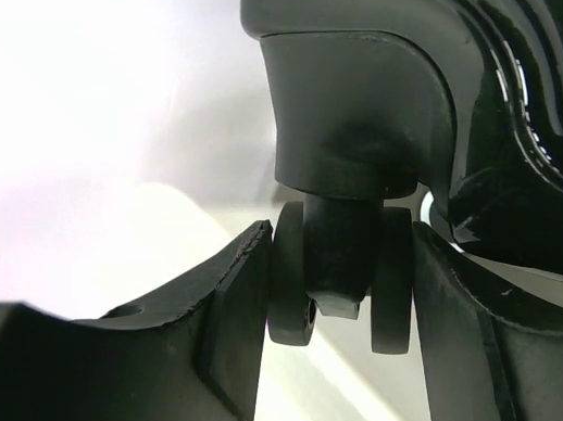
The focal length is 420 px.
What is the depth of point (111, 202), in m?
0.330
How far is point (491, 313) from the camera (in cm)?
7.0
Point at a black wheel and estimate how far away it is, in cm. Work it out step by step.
Position in the image: (391, 292)
Endpoints: (387, 354), (396, 209)
Size in pixels = √((396 − 387)² + (354 − 209)²) = 145 px
Physical size ≈ 4.7 cm
Distance from the camera = focal length × physical size ÷ size in pixels = 420 × 4.7 ÷ 145 = 13.6 cm
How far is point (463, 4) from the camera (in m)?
0.106
